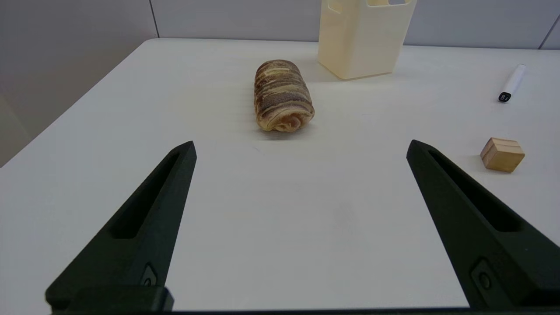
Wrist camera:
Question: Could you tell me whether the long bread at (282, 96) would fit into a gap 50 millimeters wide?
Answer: Nope.

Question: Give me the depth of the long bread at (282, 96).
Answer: Depth: 32.2 centimeters.

